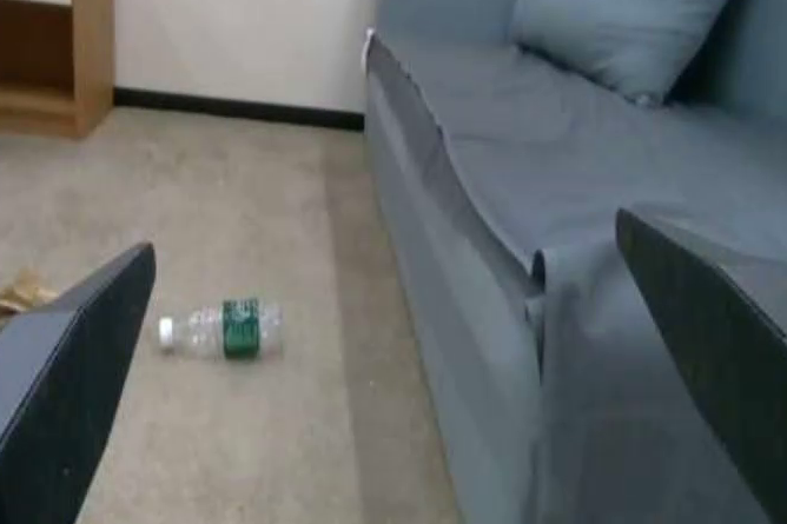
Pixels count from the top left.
length the bottle located at (x=242, y=329) please
A: 7 inches
B: 5 inches
=> A
Estimate the camera's range to the bottle located at (x=242, y=329).
A: 34 inches
B: 66 inches
C: 17 inches
=> A
